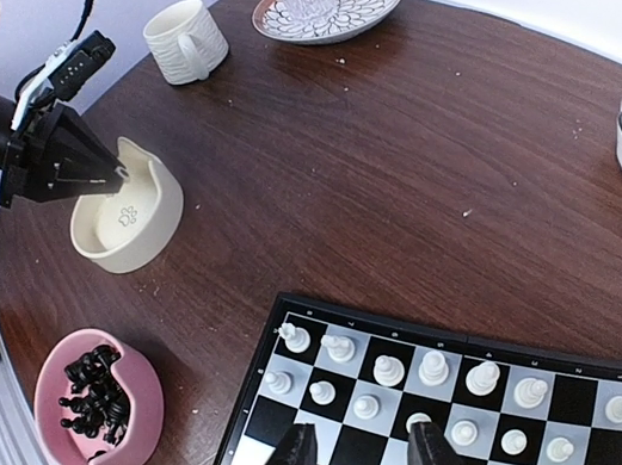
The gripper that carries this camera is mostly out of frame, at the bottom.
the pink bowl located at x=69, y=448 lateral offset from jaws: 25 centimeters left
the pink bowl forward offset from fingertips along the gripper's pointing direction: 9 centimeters
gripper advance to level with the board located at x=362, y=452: 9 centimeters
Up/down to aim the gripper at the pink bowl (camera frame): Down
